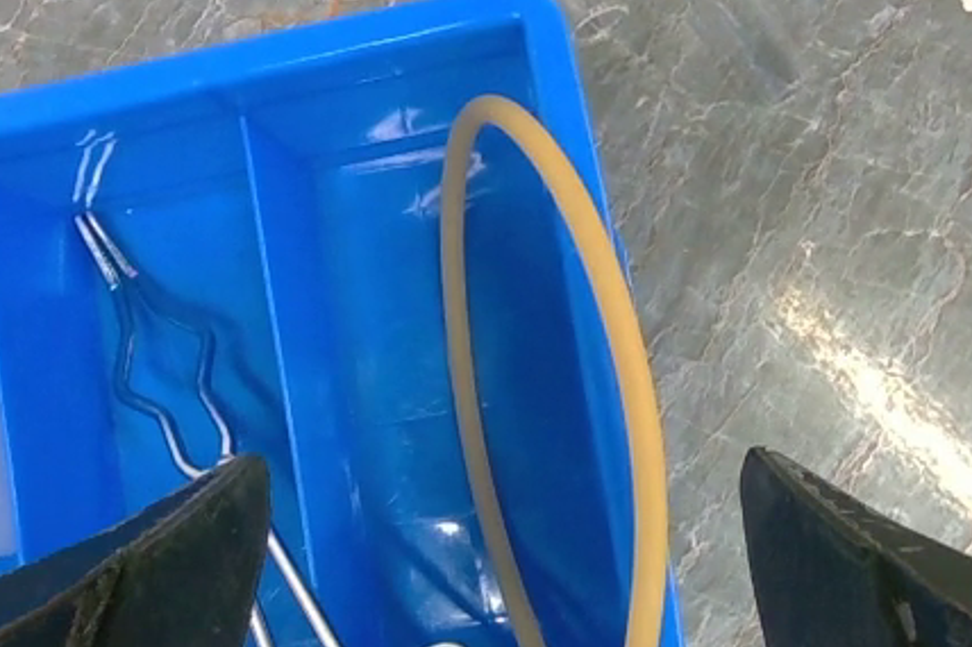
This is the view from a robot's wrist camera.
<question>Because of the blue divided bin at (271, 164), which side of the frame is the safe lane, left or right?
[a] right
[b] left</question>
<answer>[a]</answer>
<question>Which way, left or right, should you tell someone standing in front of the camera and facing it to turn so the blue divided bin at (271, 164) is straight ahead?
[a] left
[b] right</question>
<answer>[b]</answer>
